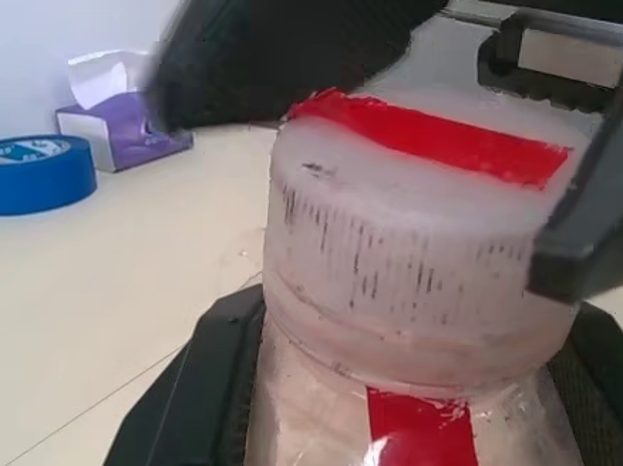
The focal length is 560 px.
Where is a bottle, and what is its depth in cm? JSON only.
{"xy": [413, 462], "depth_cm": 6.2}
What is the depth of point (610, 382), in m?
0.067
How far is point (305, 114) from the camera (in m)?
0.072
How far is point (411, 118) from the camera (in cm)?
6.9
